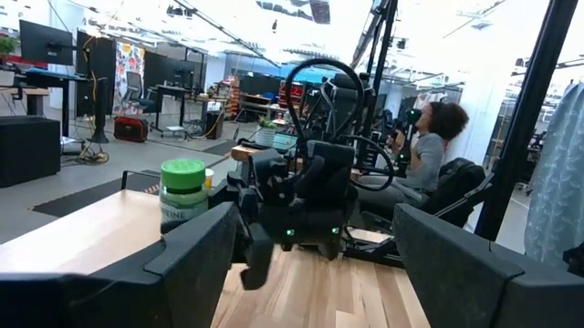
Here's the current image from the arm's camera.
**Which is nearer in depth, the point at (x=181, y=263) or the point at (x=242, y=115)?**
The point at (x=181, y=263)

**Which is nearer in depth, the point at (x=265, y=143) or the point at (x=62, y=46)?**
The point at (x=265, y=143)

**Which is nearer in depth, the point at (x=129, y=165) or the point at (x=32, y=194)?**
The point at (x=32, y=194)

